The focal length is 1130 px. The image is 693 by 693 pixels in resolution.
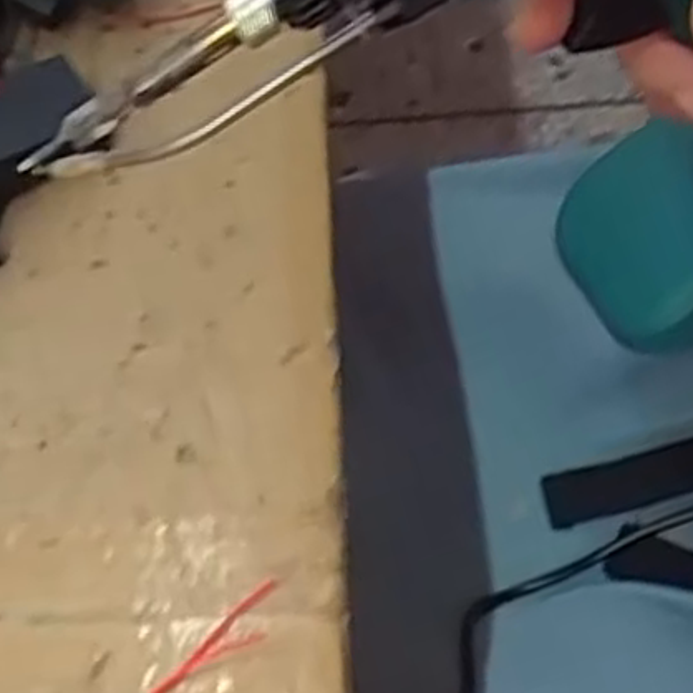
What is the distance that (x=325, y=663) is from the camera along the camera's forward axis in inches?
10.74

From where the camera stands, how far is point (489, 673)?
0.493 meters

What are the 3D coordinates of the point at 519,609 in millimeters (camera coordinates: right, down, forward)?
(76, 115, 507)

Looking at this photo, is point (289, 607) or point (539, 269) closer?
point (289, 607)

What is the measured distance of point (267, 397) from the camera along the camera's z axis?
30.7 centimetres

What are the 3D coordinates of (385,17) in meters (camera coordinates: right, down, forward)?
(0.009, -0.075, 0.256)

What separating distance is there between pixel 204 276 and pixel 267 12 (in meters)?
0.101

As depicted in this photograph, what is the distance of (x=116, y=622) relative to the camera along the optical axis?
0.915 ft

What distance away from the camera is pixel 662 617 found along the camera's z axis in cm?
47.8

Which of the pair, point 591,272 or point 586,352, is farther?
point 586,352

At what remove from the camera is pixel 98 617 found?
0.280 meters

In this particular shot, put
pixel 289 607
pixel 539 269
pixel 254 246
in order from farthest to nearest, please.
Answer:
1. pixel 539 269
2. pixel 254 246
3. pixel 289 607

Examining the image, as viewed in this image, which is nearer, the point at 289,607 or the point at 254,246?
the point at 289,607

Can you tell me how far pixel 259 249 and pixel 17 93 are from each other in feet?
0.291

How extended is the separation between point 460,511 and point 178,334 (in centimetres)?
31.6

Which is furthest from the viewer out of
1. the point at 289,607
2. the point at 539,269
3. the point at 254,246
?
the point at 539,269

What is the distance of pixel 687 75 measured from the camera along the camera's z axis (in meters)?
0.285

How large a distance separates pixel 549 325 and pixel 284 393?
0.239m

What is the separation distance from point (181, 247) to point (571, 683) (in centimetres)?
26.6

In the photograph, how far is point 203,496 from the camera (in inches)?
11.60

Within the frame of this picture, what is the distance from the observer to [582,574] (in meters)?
0.507

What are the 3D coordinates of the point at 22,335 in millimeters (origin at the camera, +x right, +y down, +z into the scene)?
(-92, -3, 319)

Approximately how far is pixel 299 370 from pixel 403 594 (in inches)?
11.36
